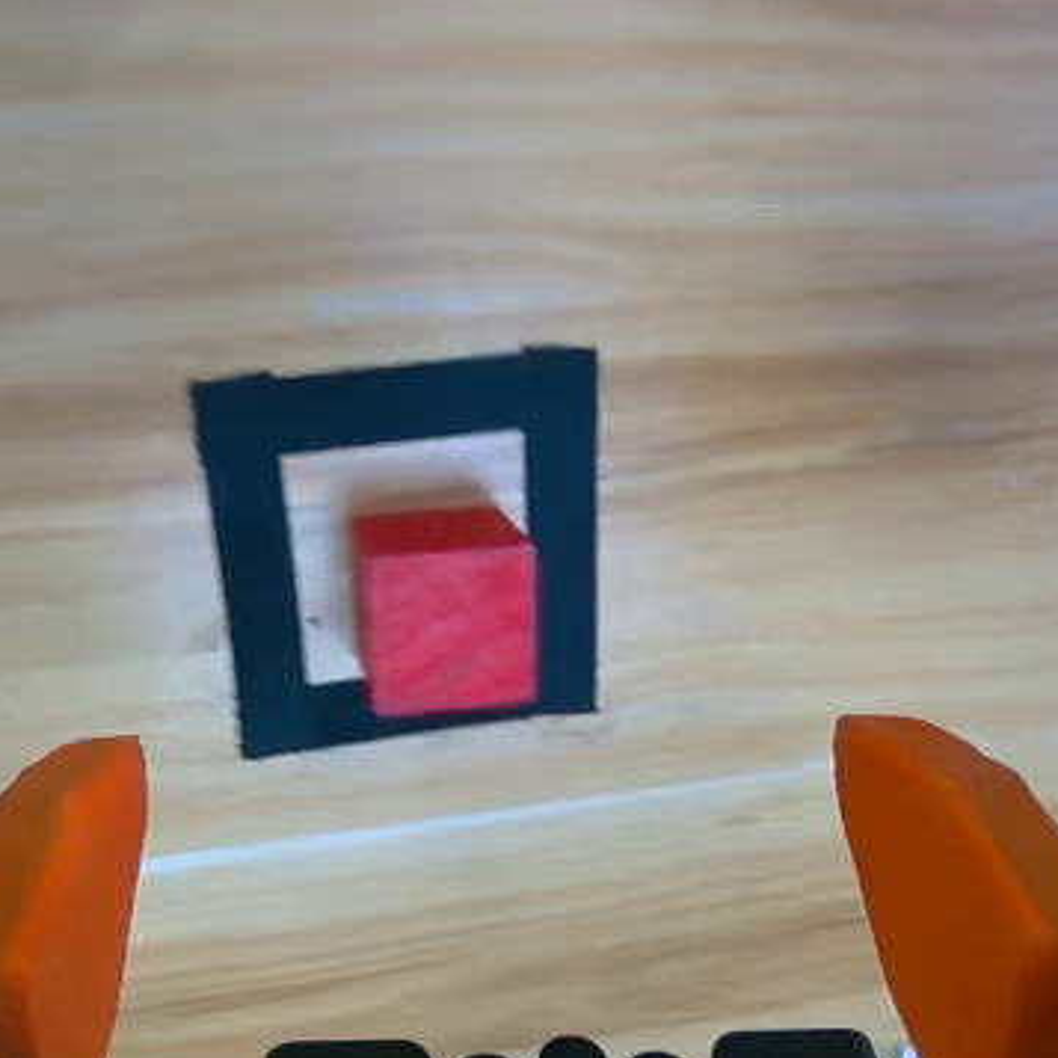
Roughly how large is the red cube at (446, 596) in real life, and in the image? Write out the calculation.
True size ≈ 5.0 cm
Opposite edges: (441, 512), (454, 710)
Size in pixels = √((454 − 441)² + (710 − 512)²) = 198 px
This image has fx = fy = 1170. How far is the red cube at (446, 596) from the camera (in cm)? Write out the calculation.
Depth = focal length × true size / size in pixels = 1170 × 5.0 / 198 = 29.5 cm
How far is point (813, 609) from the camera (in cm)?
33.5
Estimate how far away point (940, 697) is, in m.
0.35
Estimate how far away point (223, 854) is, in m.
0.34
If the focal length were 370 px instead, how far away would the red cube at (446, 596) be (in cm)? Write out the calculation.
Depth = focal length × true size / size in pixels = 370 × 5.0 / 198 = 9.3 cm
